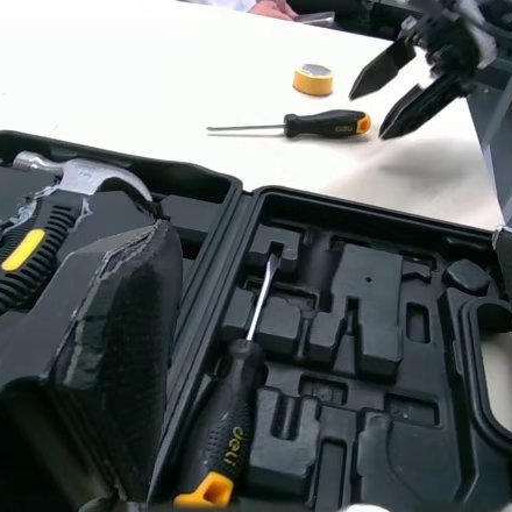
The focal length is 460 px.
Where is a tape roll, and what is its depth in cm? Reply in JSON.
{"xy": [314, 78], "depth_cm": 51.5}
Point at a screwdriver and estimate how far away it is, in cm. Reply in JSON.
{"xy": [221, 433], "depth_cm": 19.6}
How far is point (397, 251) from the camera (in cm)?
31.7
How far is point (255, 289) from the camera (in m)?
0.273
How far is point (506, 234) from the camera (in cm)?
9.5
